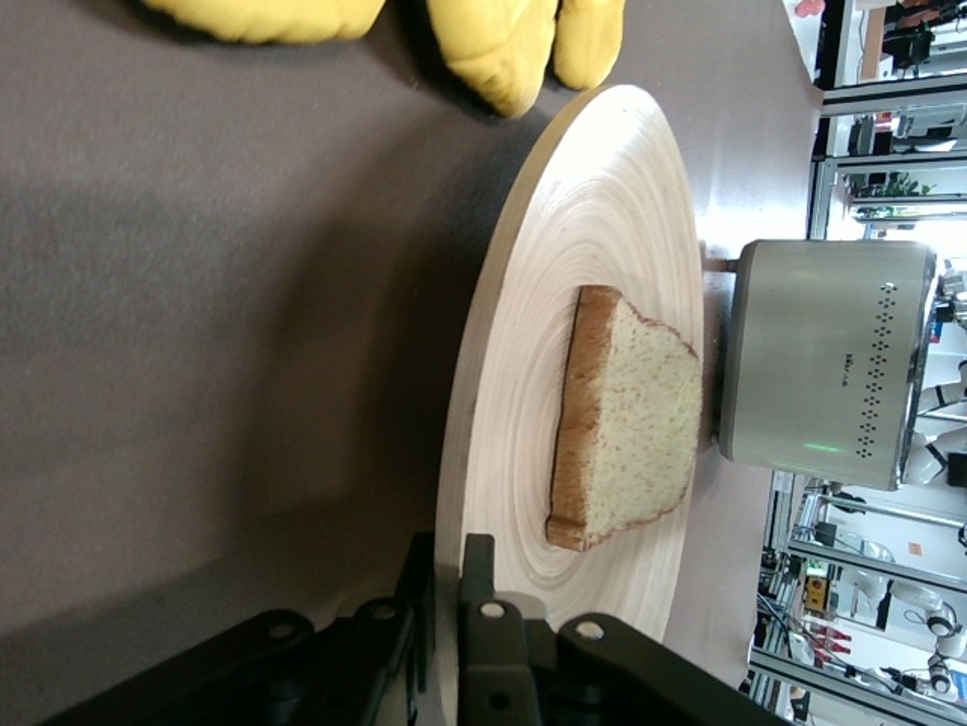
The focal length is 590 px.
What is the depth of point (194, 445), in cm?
13.7
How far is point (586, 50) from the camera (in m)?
0.245
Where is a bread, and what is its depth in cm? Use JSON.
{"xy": [632, 377], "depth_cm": 28.7}
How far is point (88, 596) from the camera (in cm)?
12.1
